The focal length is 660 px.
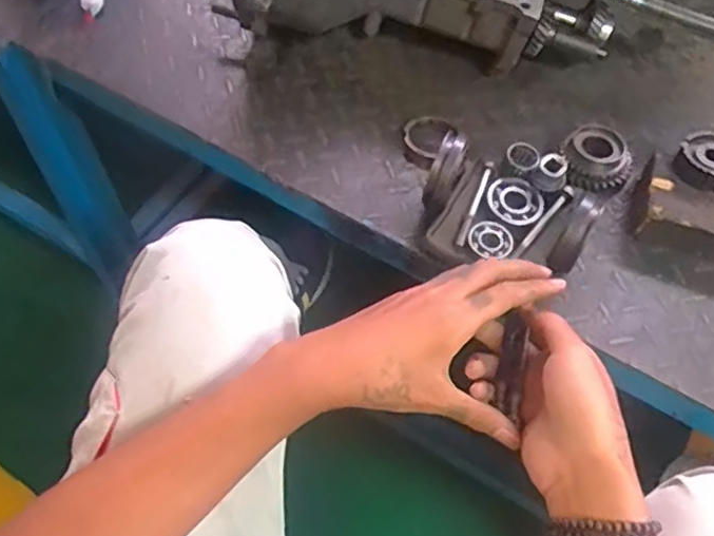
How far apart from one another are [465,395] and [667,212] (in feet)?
0.95

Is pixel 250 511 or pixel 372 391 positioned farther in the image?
pixel 250 511

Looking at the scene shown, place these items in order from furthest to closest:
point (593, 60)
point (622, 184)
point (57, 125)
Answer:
point (57, 125), point (593, 60), point (622, 184)

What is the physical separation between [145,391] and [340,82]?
0.43 metres

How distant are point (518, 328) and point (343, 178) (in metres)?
0.26

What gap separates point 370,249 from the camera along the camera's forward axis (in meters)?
0.66

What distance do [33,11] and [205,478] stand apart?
24.79 inches

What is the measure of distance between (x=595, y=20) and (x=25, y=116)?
29.99 inches

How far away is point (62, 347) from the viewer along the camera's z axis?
1.39 meters

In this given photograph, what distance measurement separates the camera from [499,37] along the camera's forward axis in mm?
695

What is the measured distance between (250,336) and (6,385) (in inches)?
44.20

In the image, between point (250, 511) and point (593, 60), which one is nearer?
point (250, 511)

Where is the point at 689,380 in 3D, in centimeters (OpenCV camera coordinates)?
(27.5, 9.3, 55.8)

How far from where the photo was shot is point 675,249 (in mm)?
622

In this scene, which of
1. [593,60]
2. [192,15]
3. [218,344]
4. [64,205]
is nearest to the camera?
[218,344]

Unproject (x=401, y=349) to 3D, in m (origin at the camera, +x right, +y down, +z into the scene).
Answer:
(0.029, 0.055, 0.444)

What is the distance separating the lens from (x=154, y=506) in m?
0.41

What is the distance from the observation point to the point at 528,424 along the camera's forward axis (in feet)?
1.54

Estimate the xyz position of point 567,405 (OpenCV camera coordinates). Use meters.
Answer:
(0.132, 0.087, 0.420)

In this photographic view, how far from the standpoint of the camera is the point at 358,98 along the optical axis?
28.98 inches

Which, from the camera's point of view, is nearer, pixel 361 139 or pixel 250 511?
pixel 250 511

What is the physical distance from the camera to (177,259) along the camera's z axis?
0.49m

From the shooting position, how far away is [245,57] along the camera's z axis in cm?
78.6
